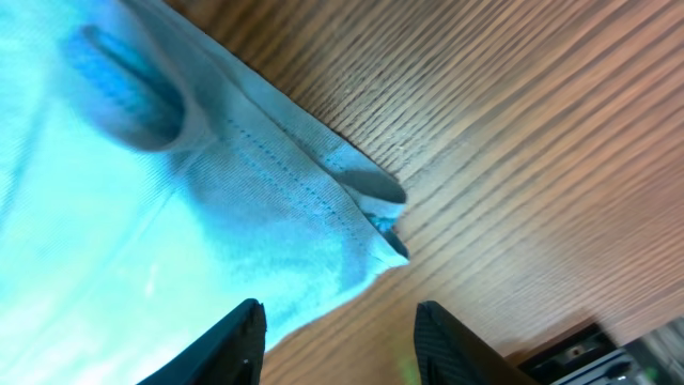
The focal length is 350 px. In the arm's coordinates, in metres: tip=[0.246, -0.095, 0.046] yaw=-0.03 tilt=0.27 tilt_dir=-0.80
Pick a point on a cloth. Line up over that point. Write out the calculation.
Cloth: at (190, 202)
Going straight down, the gripper lands at: (313, 206)
Error right in the image ≈ -0.044 m
Error up in the image ≈ 0.007 m
Image right, in the arm's axes = (cos(yaw), sin(yaw)) = (cos(-0.03), sin(-0.03)) = (1.000, -0.030)
Image up, in the arm's axes = (-sin(yaw), cos(yaw)) = (0.030, 1.000)
Move = error right × image right + error up × image up = -0.044 × (1.000, -0.030) + 0.007 × (0.030, 1.000) = (-0.044, 0.008) m
New position = tip + move = (0.246, -0.095) + (-0.044, 0.008) = (0.202, -0.087) m
Distance to move = √((-0.044)² + 0.008²) = 0.045 m
Lined up before the move (within 0.02 m)? 0.045 ≥ 0.02, so no
